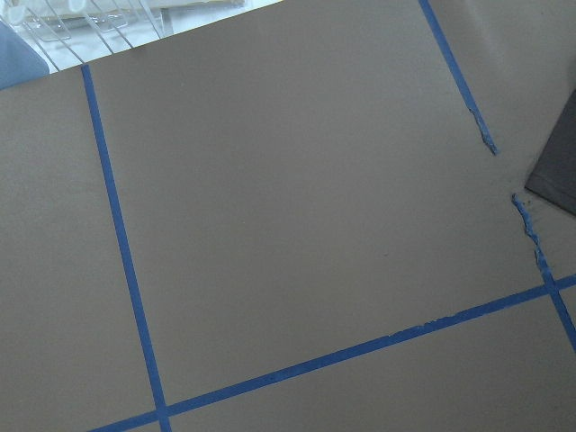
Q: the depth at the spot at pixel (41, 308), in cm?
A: Approximately 43.9 cm.
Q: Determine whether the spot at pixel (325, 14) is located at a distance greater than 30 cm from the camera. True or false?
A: True
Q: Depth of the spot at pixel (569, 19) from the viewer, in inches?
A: 18.6 in.
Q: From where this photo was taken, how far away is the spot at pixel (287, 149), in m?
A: Maybe 0.460 m.
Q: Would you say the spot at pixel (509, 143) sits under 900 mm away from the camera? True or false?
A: True
